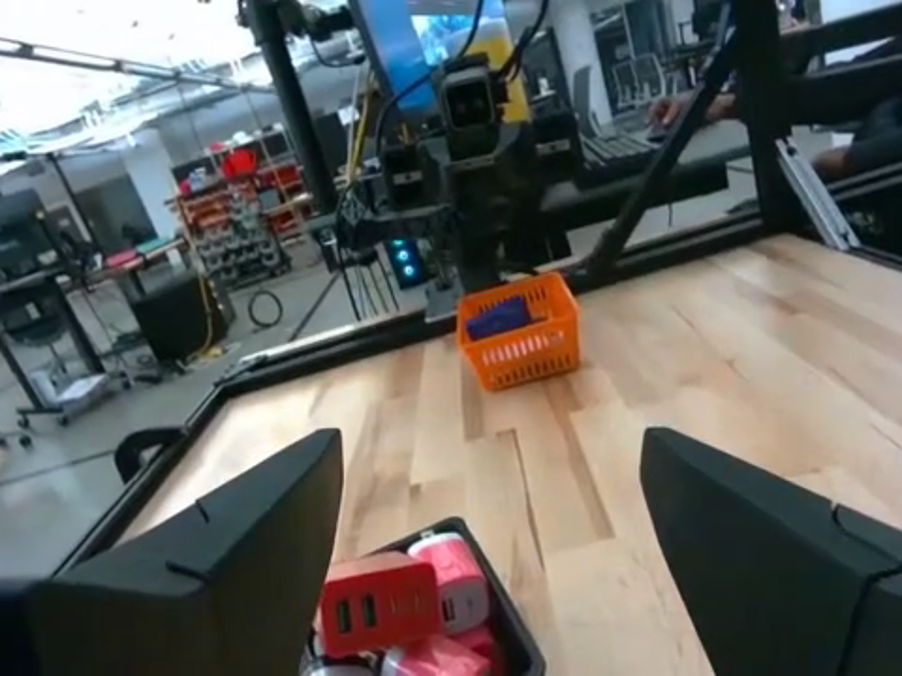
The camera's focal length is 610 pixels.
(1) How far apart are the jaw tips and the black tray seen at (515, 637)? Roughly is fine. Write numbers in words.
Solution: Sixteen centimetres
